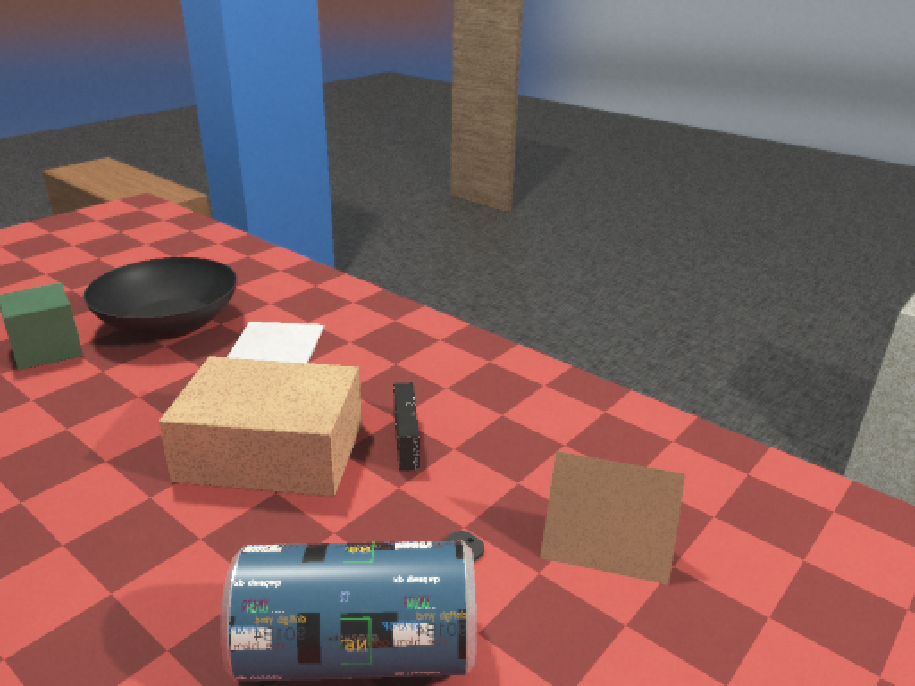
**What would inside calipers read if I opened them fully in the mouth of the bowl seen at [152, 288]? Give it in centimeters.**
13.3 cm.

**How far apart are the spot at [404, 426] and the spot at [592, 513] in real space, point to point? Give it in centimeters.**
14.8 cm.

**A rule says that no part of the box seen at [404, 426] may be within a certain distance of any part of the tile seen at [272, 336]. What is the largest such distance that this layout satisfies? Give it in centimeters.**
11.1 cm.

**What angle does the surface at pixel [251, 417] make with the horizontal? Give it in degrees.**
0 degrees.

